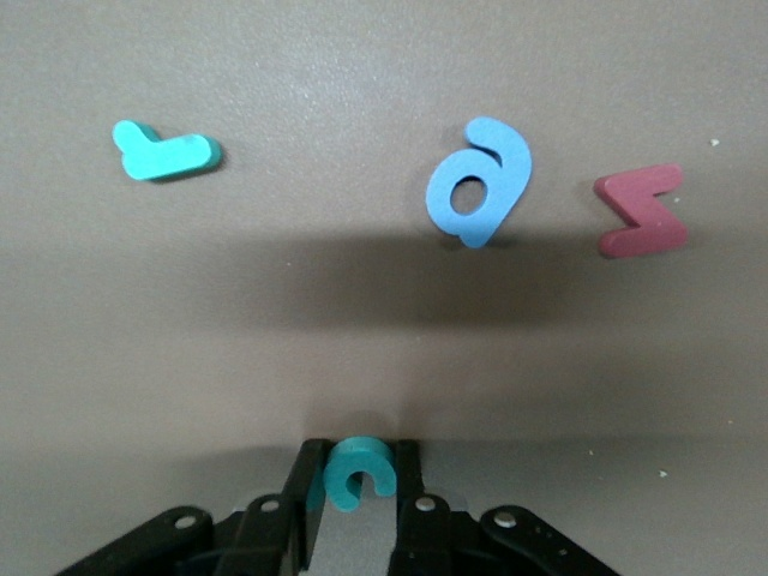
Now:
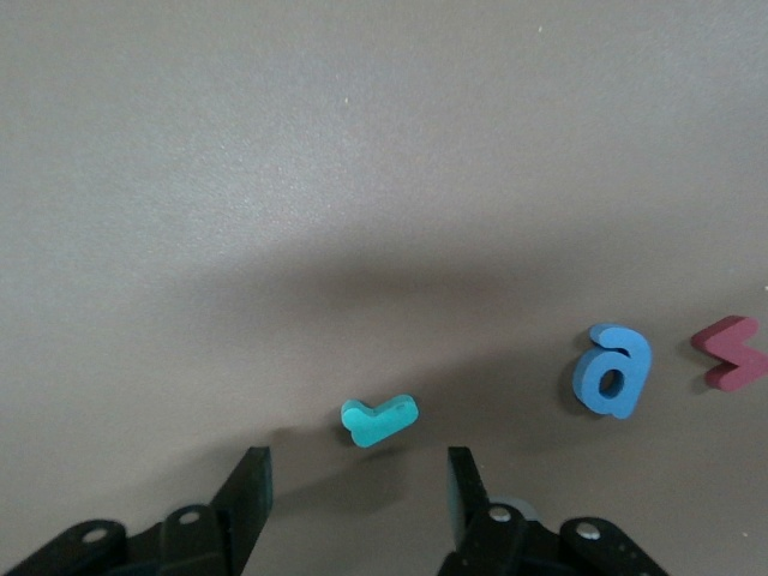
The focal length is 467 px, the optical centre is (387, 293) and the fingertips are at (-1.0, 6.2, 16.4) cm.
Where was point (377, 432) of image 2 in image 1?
[157, 163]
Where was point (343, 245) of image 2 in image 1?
out of view
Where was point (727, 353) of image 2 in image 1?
[631, 204]
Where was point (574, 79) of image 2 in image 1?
out of view
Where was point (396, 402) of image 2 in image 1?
[186, 134]
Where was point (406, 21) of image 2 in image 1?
out of view
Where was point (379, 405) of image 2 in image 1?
[168, 136]
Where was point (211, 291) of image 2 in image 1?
out of view
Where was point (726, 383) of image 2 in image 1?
[619, 244]
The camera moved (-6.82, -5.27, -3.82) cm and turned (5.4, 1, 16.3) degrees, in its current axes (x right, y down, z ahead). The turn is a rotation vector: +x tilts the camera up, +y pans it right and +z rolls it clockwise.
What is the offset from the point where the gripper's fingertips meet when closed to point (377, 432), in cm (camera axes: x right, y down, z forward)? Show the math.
Match in image 1: (157, 163)
Lens distortion: small
With the camera's turn undone = (157, 163) rotated by (-5.4, -1, -16.3) degrees = (129, 278)
Shift in x = 129 - 377 = -248 px
Pixels from centre = 129 - 387 = -258 px
Depth = (focal length * move right - pixels from centre * move ahead) / shift = (467 * (-6.82) - (-258) * (-3.82)) / (-248) = (-3184.94 - 985.56) / (-248) = -4170.5 / (-248) = 16.8 cm
Right of the camera = (x - centre x) * depth / focal length = (377 - 387) * 16.8 / 467 = -0.4 cm
Down from the camera = (y - centre y) * depth / focal length = (432 - 293) * 16.8 / 467 = 5.0 cm
From the fingertips = (right, down, depth) - fingertips = (-0.4, 5.0, 16.8) - (-1.0, 6.2, 16.4) = (0.6, -1.2, 0.4) cm
Between the fingers? maybe
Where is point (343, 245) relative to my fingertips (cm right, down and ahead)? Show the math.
Match in image 1: out of view, so can't triangulate
Estimated depth ~ 16.1 cm
Right of the camera = (x - centre x) * depth / focal length = (343 - 387) * 16.1 / 467 = -1.5 cm
Down from the camera = (y - centre y) * depth / focal length = (245 - 293) * 16.1 / 467 = -1.7 cm
From the fingertips = (right, down, depth) - fingertips = (-1.5, -1.7, 16.1) - (-1.0, 6.2, 16.4) = (-0.5, -7.9, -0.3) cm
Between the fingers? no
